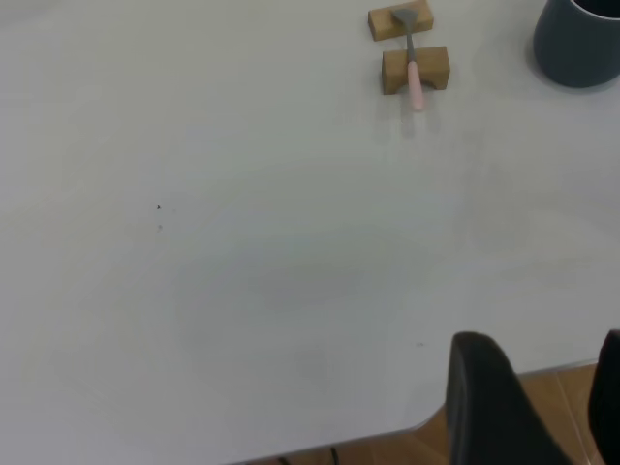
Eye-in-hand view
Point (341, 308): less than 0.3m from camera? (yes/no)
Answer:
No
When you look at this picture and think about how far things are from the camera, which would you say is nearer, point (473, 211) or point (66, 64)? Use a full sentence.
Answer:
Between point (66, 64) and point (473, 211), the nearer to the camera turns out to be point (473, 211).
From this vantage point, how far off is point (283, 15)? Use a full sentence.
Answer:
The range from the camera to point (283, 15) is 0.643m.
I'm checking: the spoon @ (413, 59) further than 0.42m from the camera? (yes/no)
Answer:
Yes
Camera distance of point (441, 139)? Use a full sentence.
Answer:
The estimated depth of point (441, 139) from the camera is 0.557m.
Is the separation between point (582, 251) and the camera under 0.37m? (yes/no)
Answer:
No
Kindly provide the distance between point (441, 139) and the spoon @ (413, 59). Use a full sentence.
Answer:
Between point (441, 139) and the spoon @ (413, 59), the distance is 0.080m.
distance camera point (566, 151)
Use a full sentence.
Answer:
The estimated depth of point (566, 151) from the camera is 0.541m.
